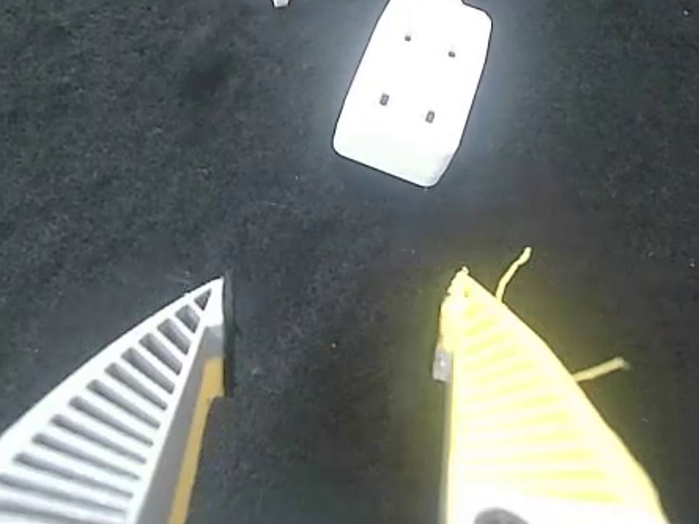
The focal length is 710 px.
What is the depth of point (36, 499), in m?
0.08
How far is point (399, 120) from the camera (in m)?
0.17
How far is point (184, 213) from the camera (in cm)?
18.2
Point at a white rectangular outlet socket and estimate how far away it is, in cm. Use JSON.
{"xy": [410, 98], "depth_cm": 17.6}
